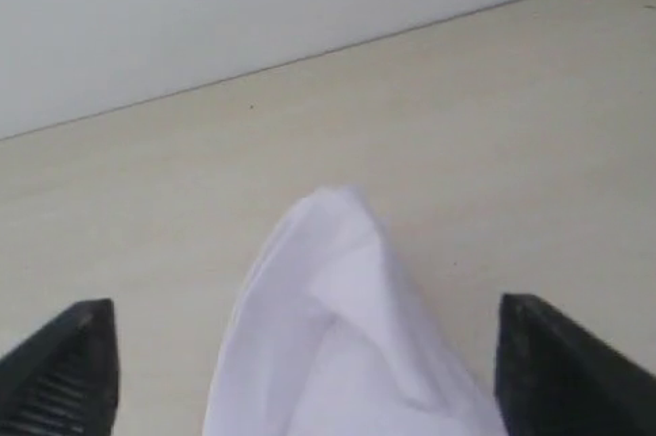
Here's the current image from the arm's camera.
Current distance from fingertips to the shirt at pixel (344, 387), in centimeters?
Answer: approx. 12.6 cm
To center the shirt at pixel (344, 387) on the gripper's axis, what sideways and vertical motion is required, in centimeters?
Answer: 1.4 cm right, 8.4 cm down
